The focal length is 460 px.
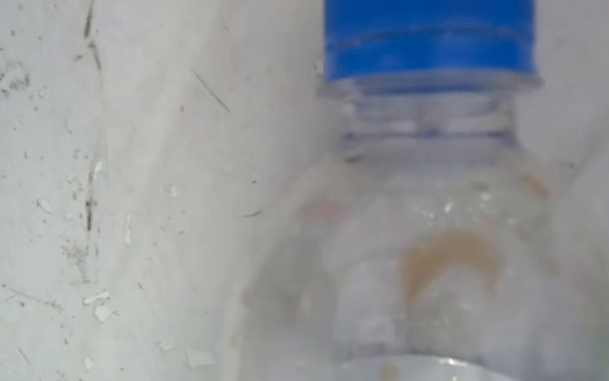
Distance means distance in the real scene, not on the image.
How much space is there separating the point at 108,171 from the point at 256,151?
50 mm

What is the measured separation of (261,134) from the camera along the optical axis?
115mm

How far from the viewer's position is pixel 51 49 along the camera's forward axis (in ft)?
0.47

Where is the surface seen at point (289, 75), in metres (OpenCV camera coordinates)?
(-0.003, -0.025, 0.110)

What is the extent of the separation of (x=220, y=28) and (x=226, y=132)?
0.02 metres

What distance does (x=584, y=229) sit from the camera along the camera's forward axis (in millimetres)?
84

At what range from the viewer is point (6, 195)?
16.0 centimetres

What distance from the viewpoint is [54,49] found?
142 millimetres

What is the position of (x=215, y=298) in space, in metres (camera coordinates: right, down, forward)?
(-0.023, 0.027, 0.127)

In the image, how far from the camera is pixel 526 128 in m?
0.09

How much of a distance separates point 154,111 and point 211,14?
0.03 meters

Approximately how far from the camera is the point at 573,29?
8.2 cm

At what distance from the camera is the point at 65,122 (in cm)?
14.4

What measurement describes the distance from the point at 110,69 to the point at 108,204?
0.04 m

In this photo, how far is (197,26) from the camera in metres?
0.12

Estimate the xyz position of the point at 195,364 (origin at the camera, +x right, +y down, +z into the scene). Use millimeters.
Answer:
(-30, 46, 133)
